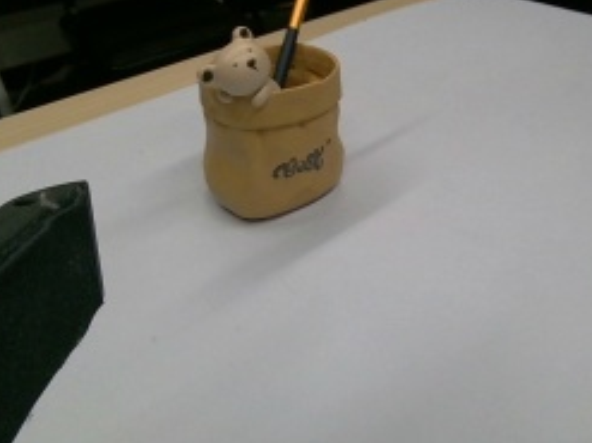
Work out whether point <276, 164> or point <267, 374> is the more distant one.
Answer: Of point <276, 164> and point <267, 374>, the one sitting further away is point <276, 164>.
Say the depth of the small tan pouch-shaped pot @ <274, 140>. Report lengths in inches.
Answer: In camera coordinates, the small tan pouch-shaped pot @ <274, 140> has a depth of 10.7 in.
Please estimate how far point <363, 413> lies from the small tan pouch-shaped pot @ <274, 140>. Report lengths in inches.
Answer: Point <363, 413> and the small tan pouch-shaped pot @ <274, 140> are 5.5 in apart.
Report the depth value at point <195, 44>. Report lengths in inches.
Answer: The range from the camera to point <195, 44> is 46.4 in.
